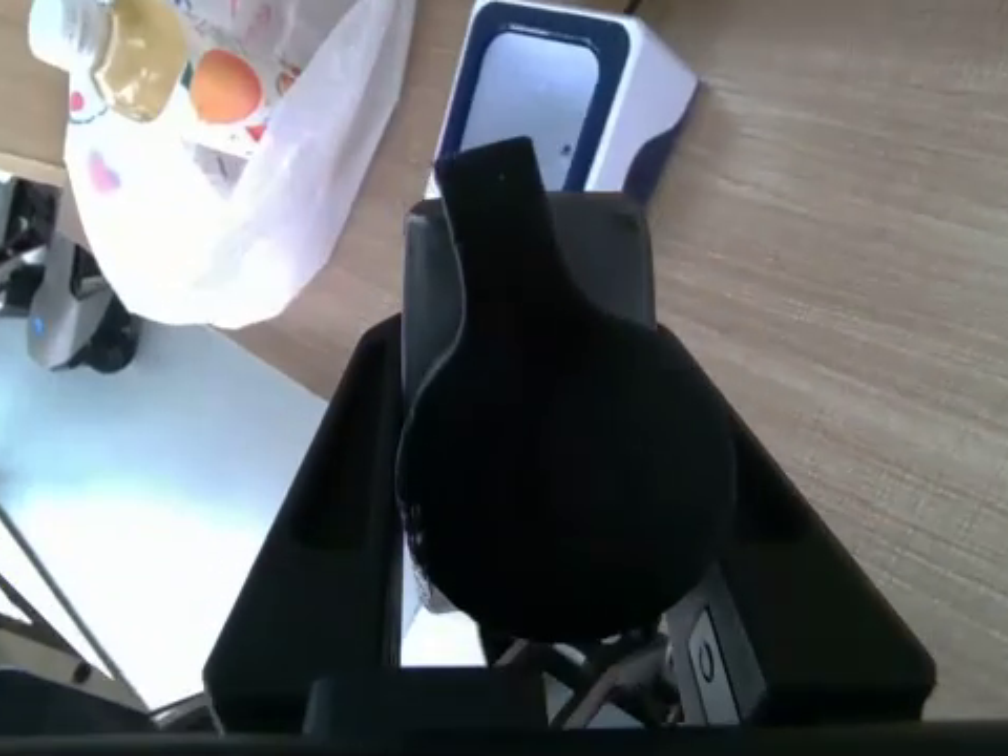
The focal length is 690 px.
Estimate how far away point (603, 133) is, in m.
0.28
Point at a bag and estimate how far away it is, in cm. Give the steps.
Pixel: (219, 213)
Endpoints: (66, 164), (366, 164)
Size in pixels = 366 - 66 = 300 px
Physical size ≈ 18.2 cm
Distance from the camera = focal length · physical size / size in pixels = 690 · 18.2 / 300 = 41.9 cm
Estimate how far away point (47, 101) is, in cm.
68.7
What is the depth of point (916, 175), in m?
0.27
